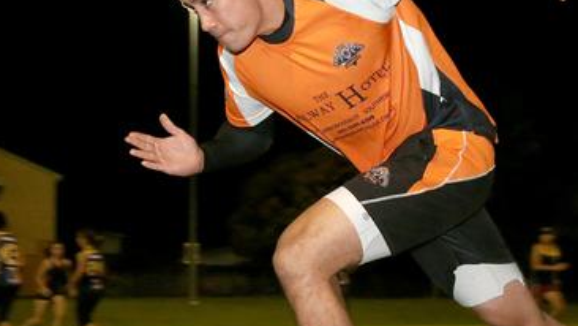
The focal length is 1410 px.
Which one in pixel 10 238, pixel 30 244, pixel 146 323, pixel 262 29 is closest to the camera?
pixel 262 29

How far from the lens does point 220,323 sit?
128ft

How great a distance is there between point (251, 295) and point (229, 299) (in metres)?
4.50

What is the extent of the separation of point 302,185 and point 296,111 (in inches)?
1822

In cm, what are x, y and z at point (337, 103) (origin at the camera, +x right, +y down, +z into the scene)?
(19, -23, 552)

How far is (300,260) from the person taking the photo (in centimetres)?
527

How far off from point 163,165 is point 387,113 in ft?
3.22

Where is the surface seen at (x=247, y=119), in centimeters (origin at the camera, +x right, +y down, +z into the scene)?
(-18, -19, 616)

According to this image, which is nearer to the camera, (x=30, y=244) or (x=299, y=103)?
(x=299, y=103)

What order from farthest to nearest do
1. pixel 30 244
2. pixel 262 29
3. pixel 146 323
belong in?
pixel 30 244
pixel 146 323
pixel 262 29

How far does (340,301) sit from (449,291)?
662mm

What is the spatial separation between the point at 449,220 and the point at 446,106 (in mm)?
468

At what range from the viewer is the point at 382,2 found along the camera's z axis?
5.41 m

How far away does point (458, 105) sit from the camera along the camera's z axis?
5740 millimetres

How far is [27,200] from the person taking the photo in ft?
228

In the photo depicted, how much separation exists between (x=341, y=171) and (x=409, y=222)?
153 feet

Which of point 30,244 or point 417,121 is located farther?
point 30,244

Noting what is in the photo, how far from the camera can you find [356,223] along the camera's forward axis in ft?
17.7

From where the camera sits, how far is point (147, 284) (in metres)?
62.0

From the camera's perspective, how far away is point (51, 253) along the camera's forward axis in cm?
1991

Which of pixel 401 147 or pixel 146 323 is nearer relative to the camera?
pixel 401 147

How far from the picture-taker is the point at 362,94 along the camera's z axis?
216 inches

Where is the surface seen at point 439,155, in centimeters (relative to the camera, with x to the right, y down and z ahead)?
(60, -3, 561)
